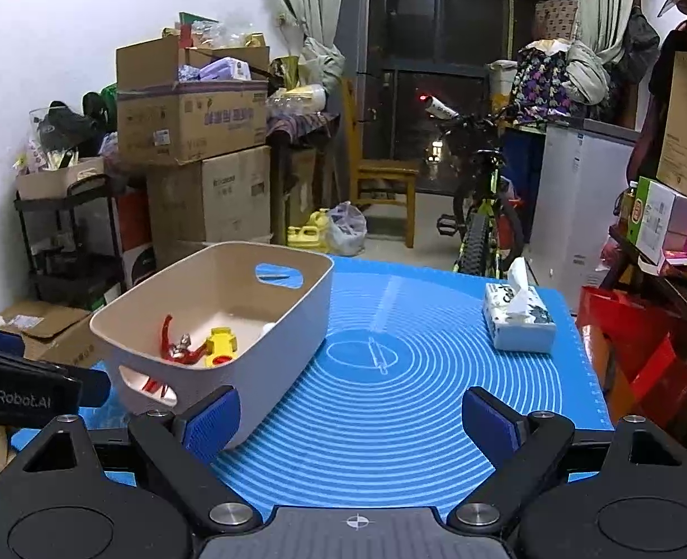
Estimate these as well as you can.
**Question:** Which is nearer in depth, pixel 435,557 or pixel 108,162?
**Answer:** pixel 435,557

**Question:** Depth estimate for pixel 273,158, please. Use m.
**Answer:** 1.503

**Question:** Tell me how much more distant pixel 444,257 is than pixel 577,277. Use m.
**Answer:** 0.661

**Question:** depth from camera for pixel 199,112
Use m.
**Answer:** 1.060

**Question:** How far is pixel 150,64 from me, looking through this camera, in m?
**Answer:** 0.956

